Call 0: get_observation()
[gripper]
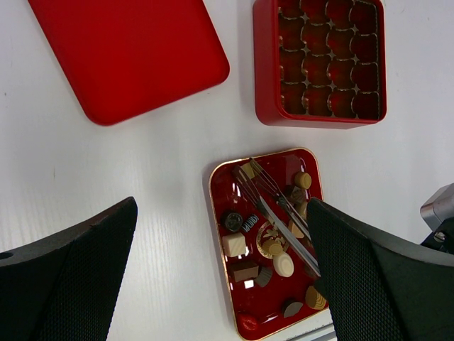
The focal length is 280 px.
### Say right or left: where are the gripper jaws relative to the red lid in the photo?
right

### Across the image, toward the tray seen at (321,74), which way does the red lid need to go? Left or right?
right

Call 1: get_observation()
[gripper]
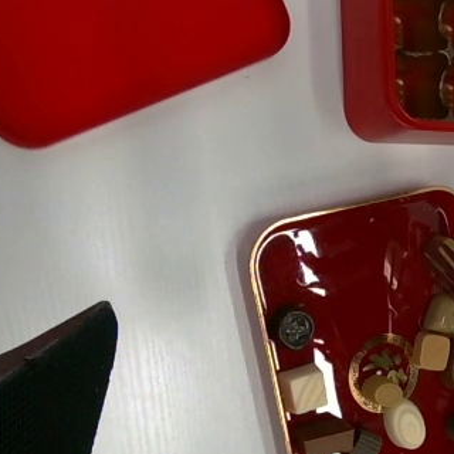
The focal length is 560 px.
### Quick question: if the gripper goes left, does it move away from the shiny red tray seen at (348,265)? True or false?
true

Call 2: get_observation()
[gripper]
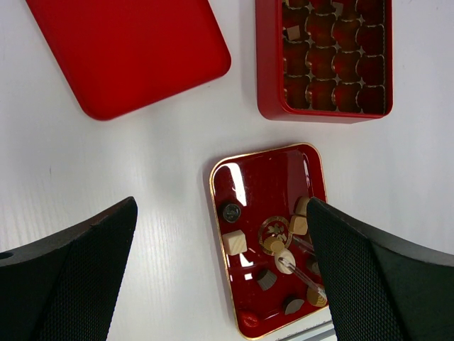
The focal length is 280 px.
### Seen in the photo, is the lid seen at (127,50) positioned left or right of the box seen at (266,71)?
left

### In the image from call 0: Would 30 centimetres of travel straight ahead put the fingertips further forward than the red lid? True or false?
true

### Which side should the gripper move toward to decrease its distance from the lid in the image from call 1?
left

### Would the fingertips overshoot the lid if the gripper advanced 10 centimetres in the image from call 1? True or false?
false

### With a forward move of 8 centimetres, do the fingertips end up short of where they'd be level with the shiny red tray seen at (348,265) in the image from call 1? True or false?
true

